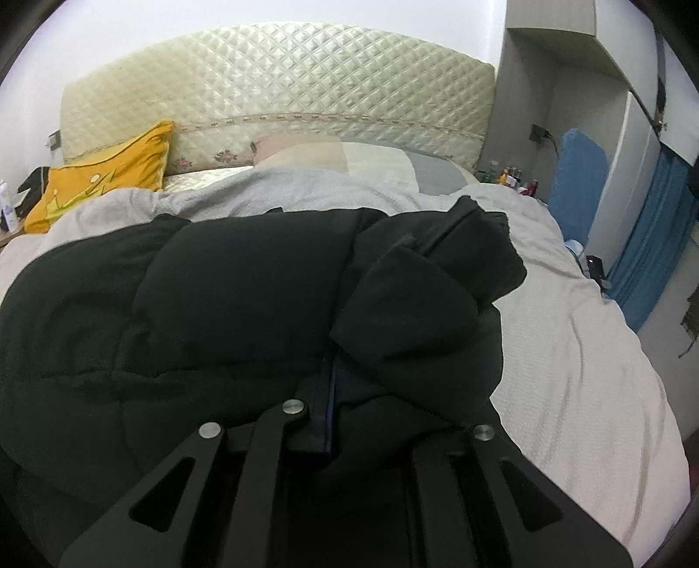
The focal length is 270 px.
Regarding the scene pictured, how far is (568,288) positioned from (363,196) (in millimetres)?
458

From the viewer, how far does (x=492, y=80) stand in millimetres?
709

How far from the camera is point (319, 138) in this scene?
672 millimetres

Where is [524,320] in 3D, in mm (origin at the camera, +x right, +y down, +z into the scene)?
(269, 48, 340)

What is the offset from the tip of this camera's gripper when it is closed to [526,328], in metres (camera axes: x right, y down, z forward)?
(0.266, 0.024, 0.199)

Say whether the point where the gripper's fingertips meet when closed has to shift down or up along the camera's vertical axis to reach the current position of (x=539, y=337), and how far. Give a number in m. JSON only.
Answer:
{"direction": "down", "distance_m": 0.037}

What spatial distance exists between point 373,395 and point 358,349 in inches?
0.67

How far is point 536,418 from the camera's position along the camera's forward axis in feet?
0.732

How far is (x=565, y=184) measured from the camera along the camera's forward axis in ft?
1.942

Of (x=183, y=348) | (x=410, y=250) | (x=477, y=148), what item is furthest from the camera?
(x=477, y=148)

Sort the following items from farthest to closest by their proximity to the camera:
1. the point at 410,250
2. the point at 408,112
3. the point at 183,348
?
the point at 408,112
the point at 183,348
the point at 410,250

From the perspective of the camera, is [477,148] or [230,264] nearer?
[230,264]

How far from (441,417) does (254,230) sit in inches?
4.57

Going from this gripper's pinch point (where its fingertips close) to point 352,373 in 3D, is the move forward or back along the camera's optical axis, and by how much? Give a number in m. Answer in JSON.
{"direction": "back", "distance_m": 0.035}

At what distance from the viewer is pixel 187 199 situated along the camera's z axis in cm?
37.8

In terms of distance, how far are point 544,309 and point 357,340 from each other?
423mm

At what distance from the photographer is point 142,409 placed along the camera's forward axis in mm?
94

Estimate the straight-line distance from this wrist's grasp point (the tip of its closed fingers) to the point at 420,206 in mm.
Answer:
400

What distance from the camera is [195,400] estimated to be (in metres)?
0.103

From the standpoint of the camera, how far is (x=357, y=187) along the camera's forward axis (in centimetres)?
46.8

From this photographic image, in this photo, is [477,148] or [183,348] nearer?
[183,348]

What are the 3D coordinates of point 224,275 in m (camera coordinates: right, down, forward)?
(-0.058, -0.006, 0.120)

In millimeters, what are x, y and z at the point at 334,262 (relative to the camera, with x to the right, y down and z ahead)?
(-5, -12, 119)

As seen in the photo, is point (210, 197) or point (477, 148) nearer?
point (210, 197)

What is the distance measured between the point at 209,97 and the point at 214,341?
0.896m

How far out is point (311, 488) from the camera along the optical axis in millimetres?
71

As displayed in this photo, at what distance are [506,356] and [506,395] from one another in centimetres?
5.8
